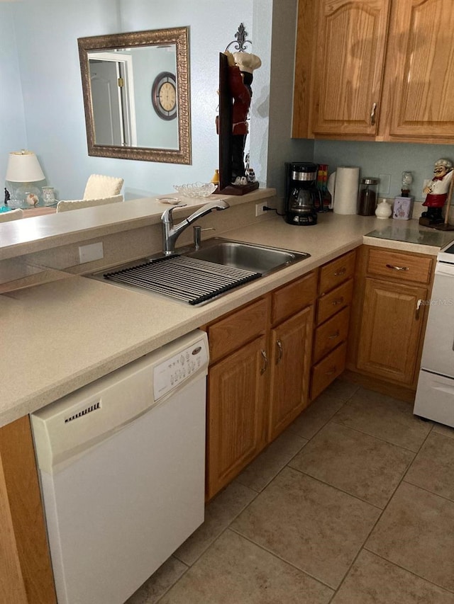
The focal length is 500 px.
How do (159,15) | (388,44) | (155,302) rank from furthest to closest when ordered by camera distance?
(159,15)
(388,44)
(155,302)

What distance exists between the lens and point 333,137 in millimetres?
2889

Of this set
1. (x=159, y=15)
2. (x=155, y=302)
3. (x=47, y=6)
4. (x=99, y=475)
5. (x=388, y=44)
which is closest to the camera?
(x=99, y=475)

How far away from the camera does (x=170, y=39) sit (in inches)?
156

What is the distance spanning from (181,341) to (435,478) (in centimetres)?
141

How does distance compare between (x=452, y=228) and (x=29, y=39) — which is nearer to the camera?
(x=452, y=228)

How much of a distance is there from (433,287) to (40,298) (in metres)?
1.76

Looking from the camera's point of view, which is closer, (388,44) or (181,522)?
(181,522)

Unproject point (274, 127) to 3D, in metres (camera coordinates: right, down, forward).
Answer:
(0.27, -0.99, 2.87)

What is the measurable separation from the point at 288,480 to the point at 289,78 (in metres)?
2.17

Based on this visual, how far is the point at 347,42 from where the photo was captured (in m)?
2.69

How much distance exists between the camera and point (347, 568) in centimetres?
175

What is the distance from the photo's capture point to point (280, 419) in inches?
90.0

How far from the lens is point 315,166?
2771 mm

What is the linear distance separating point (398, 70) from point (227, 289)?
1.65m

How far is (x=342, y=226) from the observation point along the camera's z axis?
9.33ft

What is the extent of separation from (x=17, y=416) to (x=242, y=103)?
196 centimetres

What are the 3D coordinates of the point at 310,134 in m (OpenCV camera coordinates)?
(0.49, -0.98, 2.94)

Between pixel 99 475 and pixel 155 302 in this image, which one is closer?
pixel 99 475

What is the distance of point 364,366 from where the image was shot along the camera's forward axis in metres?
2.83

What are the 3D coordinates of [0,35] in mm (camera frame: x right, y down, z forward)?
(-2278, -2688, 5059)

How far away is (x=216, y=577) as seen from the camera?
1709 mm

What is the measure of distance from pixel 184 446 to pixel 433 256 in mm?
1567
